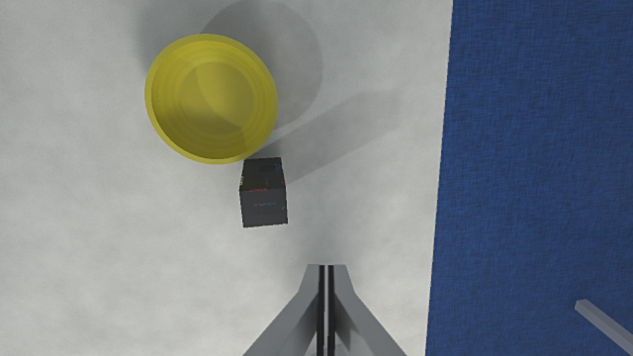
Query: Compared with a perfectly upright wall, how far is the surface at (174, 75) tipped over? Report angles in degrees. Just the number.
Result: 42
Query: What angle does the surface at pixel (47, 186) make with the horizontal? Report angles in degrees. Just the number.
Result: 0
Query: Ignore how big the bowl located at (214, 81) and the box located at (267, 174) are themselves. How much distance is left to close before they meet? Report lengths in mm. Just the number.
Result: 7
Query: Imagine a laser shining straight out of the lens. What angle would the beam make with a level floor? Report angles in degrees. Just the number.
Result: 68
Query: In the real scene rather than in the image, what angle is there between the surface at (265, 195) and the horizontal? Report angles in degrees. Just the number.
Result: 0
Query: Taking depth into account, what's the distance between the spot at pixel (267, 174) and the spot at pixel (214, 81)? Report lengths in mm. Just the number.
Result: 82
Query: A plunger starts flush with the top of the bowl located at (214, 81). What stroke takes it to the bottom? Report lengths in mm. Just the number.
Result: 23
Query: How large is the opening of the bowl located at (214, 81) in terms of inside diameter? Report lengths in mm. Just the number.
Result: 82
